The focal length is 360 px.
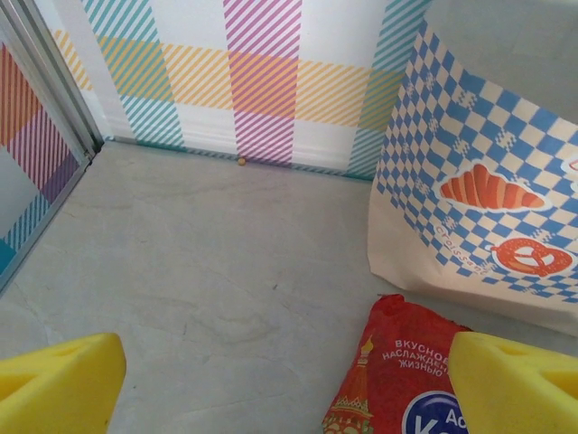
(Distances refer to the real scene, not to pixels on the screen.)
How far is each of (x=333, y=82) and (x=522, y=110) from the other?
0.28 meters

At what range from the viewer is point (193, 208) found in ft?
1.63

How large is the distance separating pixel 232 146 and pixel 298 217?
0.16 m

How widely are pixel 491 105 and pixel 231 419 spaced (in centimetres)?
34.6

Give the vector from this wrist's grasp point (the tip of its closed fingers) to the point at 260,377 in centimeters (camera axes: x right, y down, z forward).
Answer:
(-2.5, 13.1, 27.7)

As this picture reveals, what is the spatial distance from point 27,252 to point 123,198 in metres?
0.16

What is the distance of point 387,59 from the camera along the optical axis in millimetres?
406

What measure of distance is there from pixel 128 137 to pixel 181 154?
10.1 centimetres

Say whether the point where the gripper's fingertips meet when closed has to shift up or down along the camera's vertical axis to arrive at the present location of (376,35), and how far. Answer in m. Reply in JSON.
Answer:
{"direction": "up", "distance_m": 0.236}

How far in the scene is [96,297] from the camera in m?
0.41

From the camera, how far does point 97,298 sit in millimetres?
414

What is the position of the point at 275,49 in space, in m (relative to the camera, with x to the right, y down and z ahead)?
(-0.011, -0.201, 0.421)

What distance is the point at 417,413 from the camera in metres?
0.29

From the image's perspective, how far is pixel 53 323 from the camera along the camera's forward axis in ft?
1.30

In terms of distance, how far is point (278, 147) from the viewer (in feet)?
1.77

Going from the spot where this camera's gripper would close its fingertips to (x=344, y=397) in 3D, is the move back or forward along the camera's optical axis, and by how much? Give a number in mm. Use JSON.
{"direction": "forward", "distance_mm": 228}

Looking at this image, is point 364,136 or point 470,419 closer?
point 470,419

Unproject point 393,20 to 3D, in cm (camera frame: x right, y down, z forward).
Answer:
(11.6, -21.0, 37.3)

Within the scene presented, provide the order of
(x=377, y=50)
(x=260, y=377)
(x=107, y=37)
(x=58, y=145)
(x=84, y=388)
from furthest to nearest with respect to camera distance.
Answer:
1. (x=58, y=145)
2. (x=107, y=37)
3. (x=377, y=50)
4. (x=260, y=377)
5. (x=84, y=388)

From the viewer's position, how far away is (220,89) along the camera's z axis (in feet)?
1.57

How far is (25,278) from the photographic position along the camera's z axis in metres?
0.43

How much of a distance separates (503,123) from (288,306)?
0.950ft

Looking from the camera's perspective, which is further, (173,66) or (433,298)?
(173,66)

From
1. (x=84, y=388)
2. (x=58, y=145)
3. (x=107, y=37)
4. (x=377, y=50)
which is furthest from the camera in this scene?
(x=58, y=145)

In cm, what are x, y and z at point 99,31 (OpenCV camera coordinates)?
(-23.2, -23.5, 44.1)

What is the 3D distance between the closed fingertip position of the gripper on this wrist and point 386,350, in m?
0.27

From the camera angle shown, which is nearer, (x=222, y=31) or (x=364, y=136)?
(x=222, y=31)
